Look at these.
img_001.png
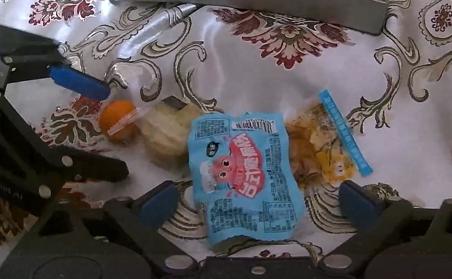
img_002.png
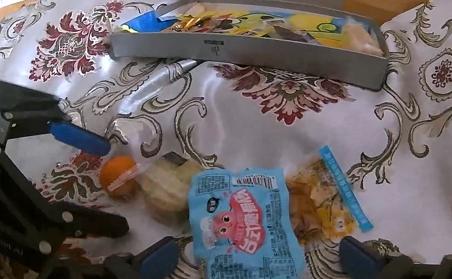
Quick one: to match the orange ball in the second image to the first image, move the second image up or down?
Up.
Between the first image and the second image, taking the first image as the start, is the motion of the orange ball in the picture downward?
Yes.
